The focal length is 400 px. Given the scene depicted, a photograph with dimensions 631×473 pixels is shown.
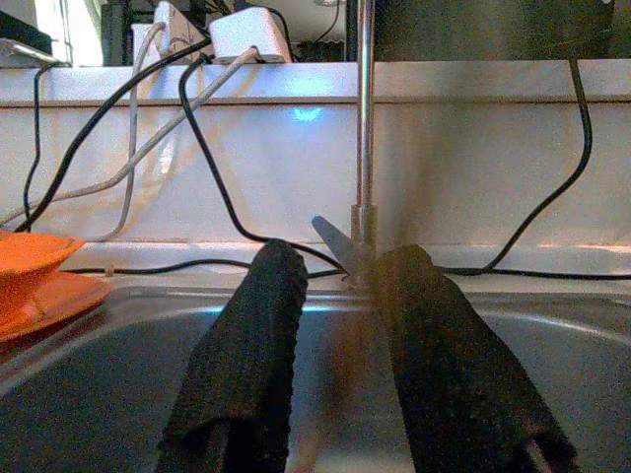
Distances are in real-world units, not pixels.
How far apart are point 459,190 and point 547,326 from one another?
0.166 meters

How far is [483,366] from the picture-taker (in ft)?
0.205

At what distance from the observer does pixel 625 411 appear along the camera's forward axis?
11.59 inches

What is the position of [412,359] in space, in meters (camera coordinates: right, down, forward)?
(0.018, 0.024, 0.073)

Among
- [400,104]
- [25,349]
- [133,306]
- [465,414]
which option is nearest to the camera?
[465,414]

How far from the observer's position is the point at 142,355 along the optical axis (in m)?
0.339

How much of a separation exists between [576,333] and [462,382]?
334mm

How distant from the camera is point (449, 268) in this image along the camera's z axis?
0.439 metres

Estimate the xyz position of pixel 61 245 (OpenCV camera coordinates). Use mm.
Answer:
(-237, 14, 364)

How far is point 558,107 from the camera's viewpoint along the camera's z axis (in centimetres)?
40.8

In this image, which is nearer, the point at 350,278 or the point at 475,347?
the point at 475,347

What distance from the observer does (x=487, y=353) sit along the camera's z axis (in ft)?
0.211

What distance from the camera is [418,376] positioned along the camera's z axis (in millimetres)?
72

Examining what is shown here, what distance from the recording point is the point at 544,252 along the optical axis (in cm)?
43.7

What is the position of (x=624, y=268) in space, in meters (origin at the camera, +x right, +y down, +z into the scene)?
(0.335, 0.041, 0.424)

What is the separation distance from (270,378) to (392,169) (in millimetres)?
397

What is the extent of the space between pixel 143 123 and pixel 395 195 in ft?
0.952

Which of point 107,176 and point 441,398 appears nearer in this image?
point 441,398

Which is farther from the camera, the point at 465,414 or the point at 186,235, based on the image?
the point at 186,235

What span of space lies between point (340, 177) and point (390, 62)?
0.419 feet

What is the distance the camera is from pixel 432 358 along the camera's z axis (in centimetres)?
6.9

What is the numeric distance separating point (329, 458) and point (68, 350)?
24.9 cm

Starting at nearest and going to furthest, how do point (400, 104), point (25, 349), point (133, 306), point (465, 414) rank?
point (465, 414) → point (25, 349) → point (133, 306) → point (400, 104)
